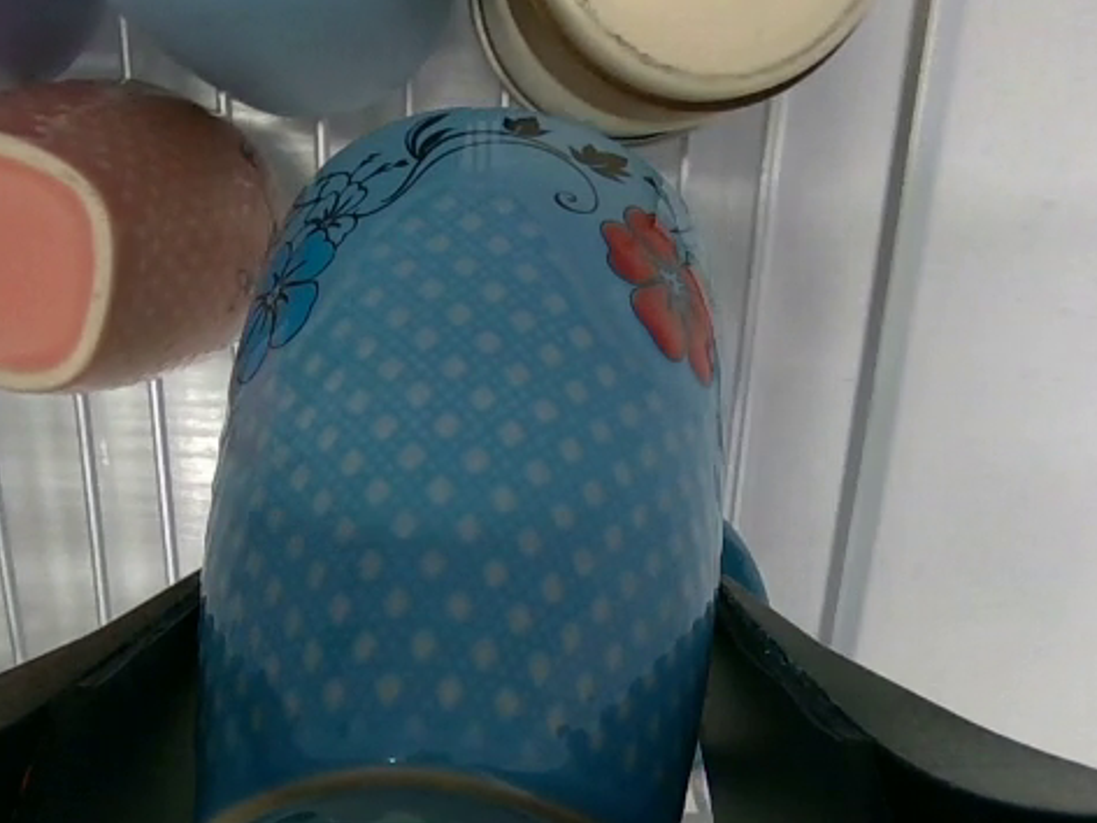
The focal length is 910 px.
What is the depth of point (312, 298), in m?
0.12
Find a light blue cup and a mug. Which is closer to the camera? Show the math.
Light blue cup: pixel (310, 15), depth: about 14.9 cm
Mug: pixel (459, 577), depth: about 9.5 cm
Compare the depths: 9.5 < 14.9
Closer to the camera: mug
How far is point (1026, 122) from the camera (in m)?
0.29
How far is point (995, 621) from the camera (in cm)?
34.8
